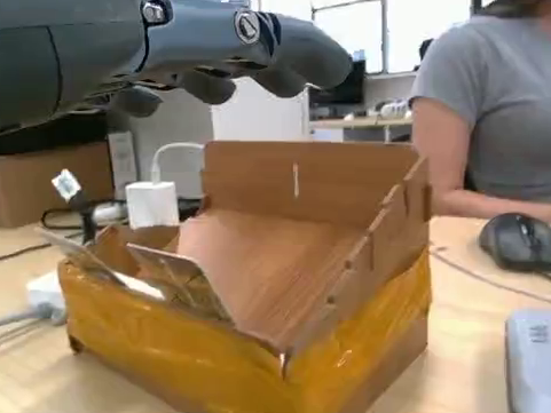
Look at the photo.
How far is the card at [167, 267] from me, looking through this camera?
(A) 17.7 in
(B) 9.3 in
B
Let me know the depth of the surface at [156, 364].
(A) 6.5 in
(B) 11.1 in
(C) 3.8 in
B
What distance separates the surface at [204, 293] from the camera?
(A) 9.1 in
(B) 4.7 in
A
distance from camera to the surface at [175, 285]?
(A) 18.9 in
(B) 9.6 in
B
i need the depth for the surface at [440, 173]
(A) 132.7 in
(B) 14.8 in
(C) 63.8 in
(D) 30.7 in
D
How far from the camera would you say the surface at [160, 331] is?
(A) 5.3 in
(B) 2.7 in
(C) 10.6 in
(D) 21.1 in
C
Has the surface at [213, 317] got more than 4.1 in of space between it and the camera?
(A) No
(B) Yes
B
Depth reading at the surface at [198, 370]?
(A) 5.5 in
(B) 10.1 in
B
